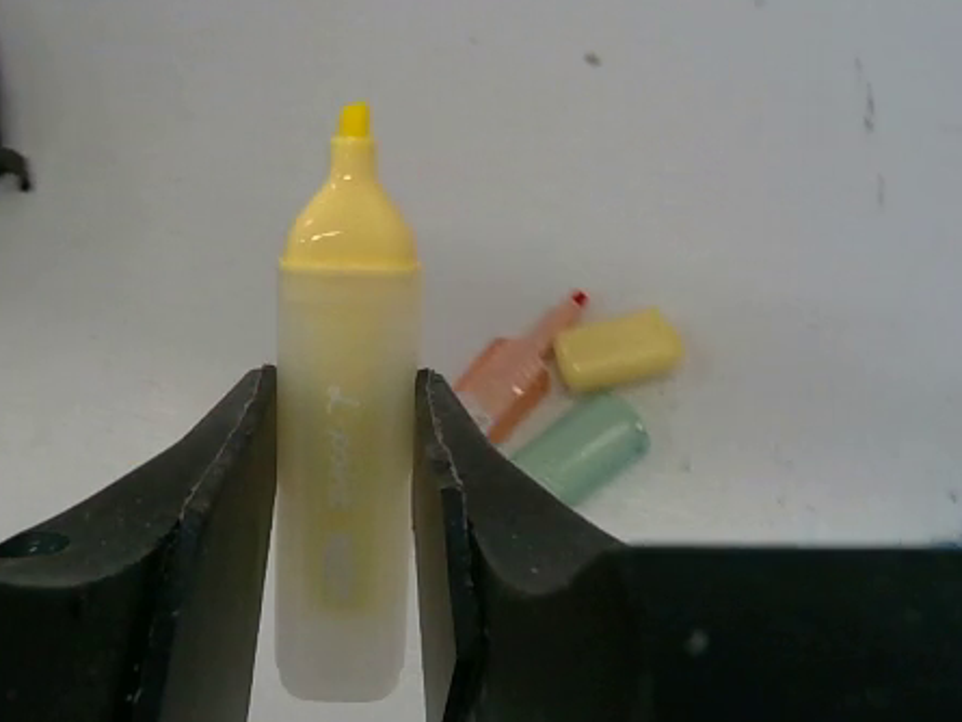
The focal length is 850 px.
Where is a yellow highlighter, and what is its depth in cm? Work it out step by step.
Pixel: (346, 418)
Edge pixels: (341, 701), (354, 105)
Apparent span = √((354 − 341)² + (701 − 105)²) = 596 px
Real span ≈ 10.3 cm
Distance = focal length × real span / apparent span = 850 × 10.3 / 596 = 14.7 cm
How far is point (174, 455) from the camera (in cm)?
10.4
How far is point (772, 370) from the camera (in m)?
0.301
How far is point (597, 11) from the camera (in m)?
0.381
